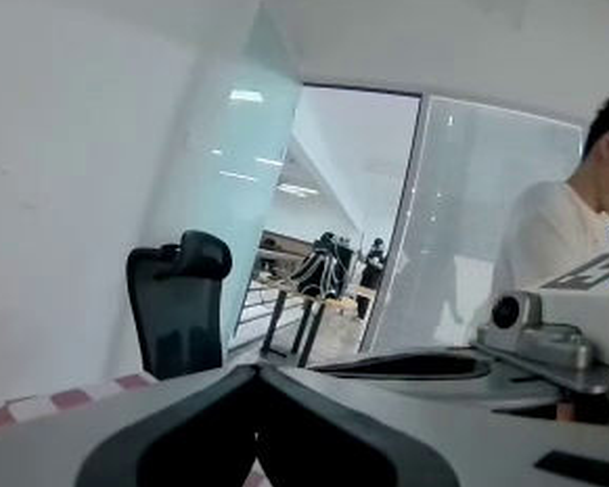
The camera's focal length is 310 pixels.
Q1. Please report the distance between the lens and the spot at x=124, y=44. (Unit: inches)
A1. 32.0 in

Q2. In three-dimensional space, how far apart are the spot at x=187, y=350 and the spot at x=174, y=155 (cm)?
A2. 76.9 cm

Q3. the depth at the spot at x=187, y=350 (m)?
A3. 1.002 m

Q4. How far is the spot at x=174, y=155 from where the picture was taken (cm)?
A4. 119.3 cm

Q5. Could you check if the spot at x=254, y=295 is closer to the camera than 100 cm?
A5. no

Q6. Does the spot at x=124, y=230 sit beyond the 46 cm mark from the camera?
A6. yes

